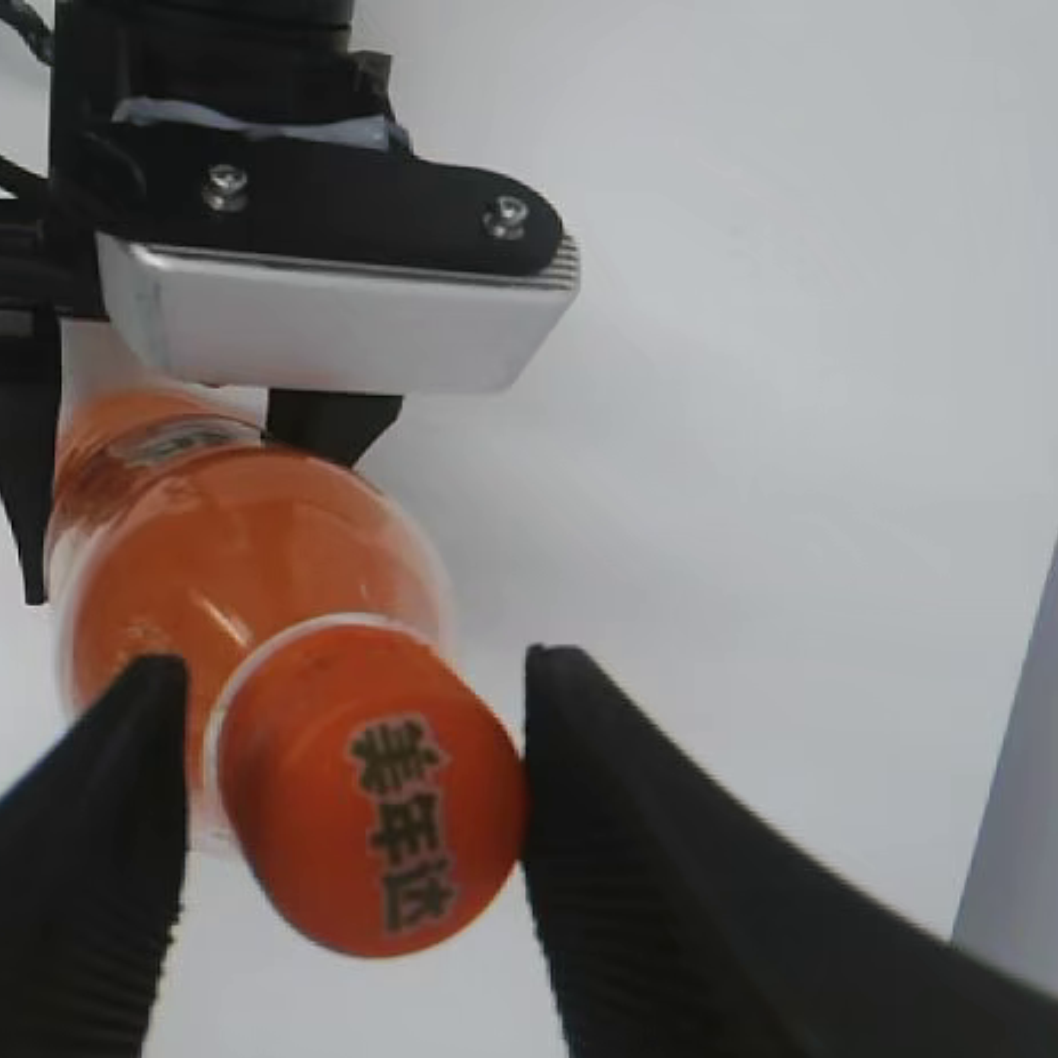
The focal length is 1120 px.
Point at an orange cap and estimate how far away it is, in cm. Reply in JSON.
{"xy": [373, 787], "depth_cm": 10.7}
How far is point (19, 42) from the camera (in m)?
0.31
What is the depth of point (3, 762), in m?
0.34
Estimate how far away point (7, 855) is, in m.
0.08
